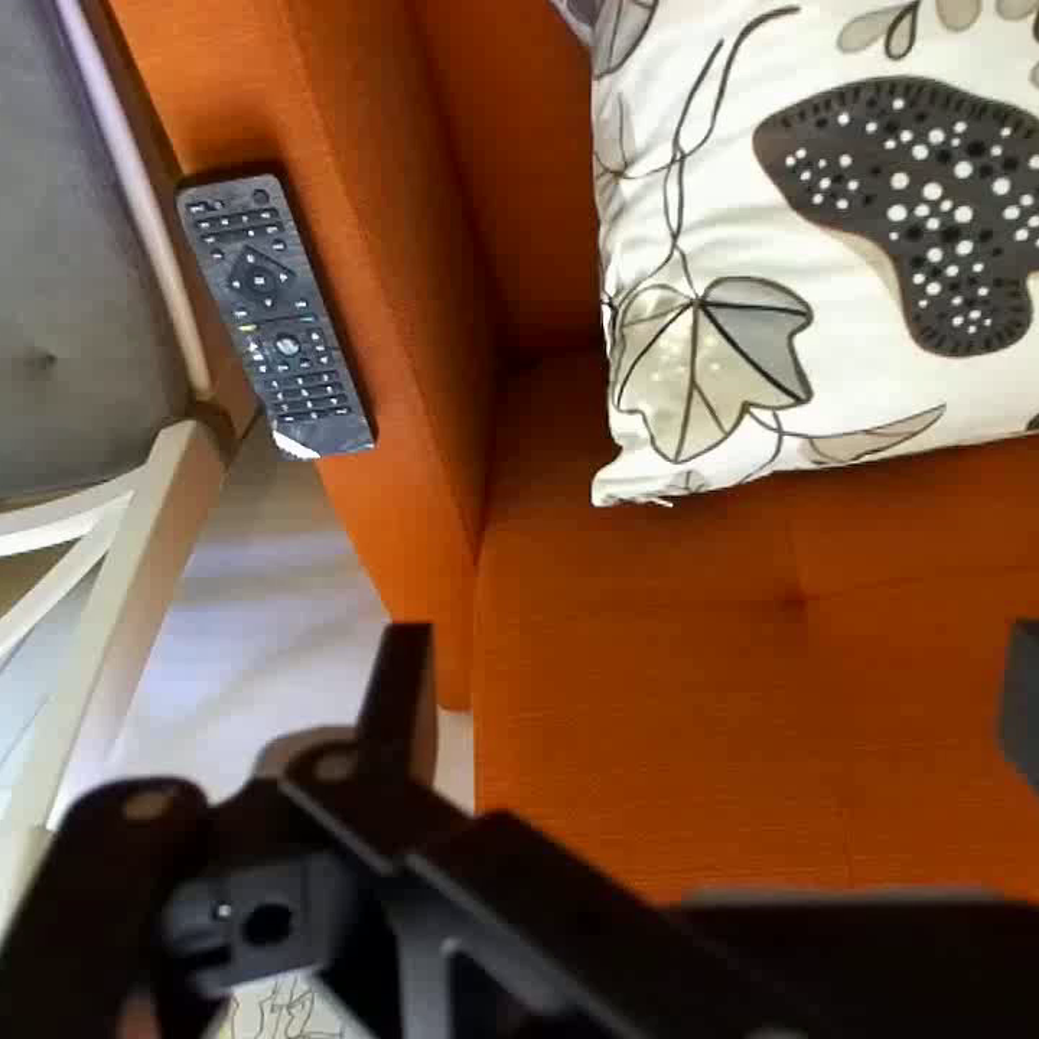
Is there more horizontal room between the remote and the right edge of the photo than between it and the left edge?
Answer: yes
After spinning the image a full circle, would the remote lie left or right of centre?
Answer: left
